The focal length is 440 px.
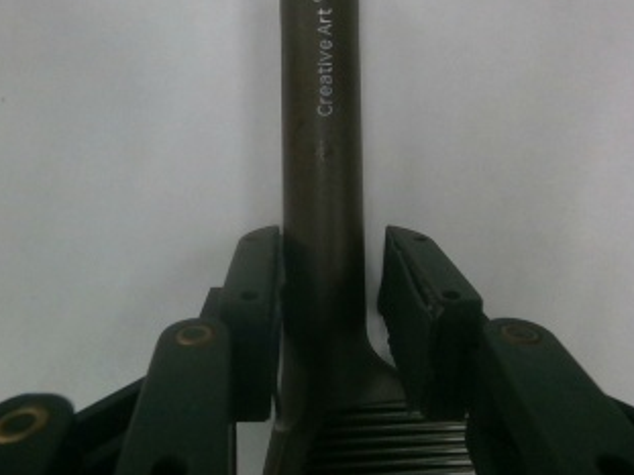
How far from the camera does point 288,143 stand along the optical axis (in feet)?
0.28

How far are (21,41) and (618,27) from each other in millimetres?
162

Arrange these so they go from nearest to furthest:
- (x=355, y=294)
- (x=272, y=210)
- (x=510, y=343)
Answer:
(x=510, y=343)
(x=355, y=294)
(x=272, y=210)

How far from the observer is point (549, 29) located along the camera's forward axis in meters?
0.12

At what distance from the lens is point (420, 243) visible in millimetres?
90

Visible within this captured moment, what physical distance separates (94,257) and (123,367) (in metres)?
0.03

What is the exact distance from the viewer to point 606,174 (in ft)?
0.40

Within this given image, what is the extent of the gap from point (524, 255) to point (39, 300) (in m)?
0.12

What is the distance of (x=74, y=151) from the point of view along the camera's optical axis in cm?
10.8

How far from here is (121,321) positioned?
10.5 cm

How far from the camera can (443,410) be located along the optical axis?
76 mm

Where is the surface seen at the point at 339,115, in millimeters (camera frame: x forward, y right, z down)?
(83, 4, -23)

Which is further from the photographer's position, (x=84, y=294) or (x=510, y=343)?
(x=84, y=294)

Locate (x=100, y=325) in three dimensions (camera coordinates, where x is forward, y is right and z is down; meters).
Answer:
(0.105, -0.053, 0.021)

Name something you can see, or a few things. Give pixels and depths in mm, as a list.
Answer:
- dark pen [323, 145]: 82 mm

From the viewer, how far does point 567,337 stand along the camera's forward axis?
0.12 metres

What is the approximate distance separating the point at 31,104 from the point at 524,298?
0.14 meters

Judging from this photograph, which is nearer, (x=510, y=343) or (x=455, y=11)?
(x=510, y=343)
